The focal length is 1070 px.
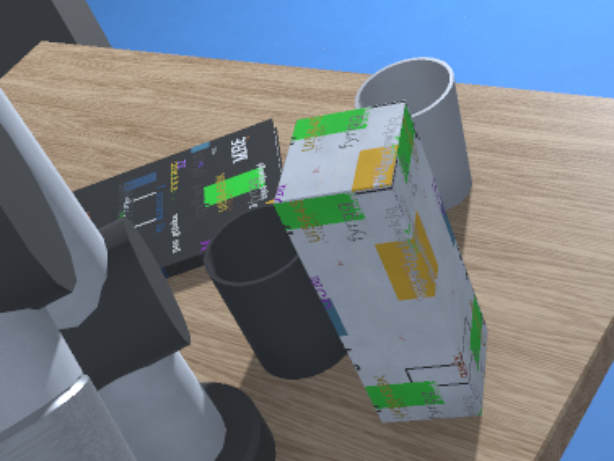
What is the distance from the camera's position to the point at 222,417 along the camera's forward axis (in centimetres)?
70.1

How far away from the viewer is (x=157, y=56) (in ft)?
3.85

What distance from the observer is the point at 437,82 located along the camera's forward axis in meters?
0.81

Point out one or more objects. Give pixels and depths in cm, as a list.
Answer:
- box (385, 261): 58.9 cm
- mug (276, 300): 69.9 cm

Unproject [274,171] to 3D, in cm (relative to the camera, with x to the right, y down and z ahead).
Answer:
(-2.8, -5.0, 92.1)

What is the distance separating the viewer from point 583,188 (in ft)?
2.59

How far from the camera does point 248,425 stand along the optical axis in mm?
688

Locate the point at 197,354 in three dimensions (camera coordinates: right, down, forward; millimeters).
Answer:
(-82, 93, 806)

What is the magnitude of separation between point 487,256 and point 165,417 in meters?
0.27

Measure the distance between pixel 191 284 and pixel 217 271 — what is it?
138mm

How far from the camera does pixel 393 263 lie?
0.59 meters

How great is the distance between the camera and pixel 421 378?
657mm

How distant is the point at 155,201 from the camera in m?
0.95
